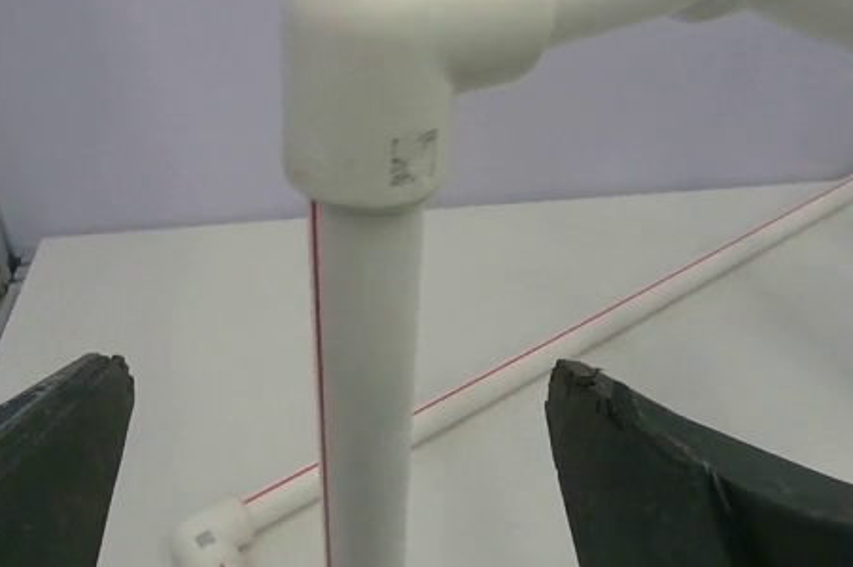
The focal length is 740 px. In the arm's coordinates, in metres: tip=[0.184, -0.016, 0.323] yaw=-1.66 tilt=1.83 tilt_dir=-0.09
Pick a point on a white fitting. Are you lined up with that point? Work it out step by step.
White fitting: pixel (411, 14)
Where the gripper would land if it went straight down: below the image
Gap right in the image: about 0.014 m
Gap up in the image: about 0.017 m
Image right, in the arm's axes = (cos(yaw), sin(yaw)) = (cos(-1.66), sin(-1.66)) = (-0.089, -0.996)
Image up, in the arm's axes = (-sin(yaw), cos(yaw)) = (0.996, -0.089)
Move = gap right * image right + gap up * image up = 0.014 * (-0.089, -0.996) + 0.017 * (0.996, -0.089) = (0.016, -0.015) m
Goal = tip + move = (0.184, -0.016) + (0.016, -0.015) = (0.200, -0.031) m
Distance to move = sqrt(0.016^2 + (-0.015)^2) = 0.022 m
Lined up (within 0.02 m)? 0.022 >= 0.02, so no
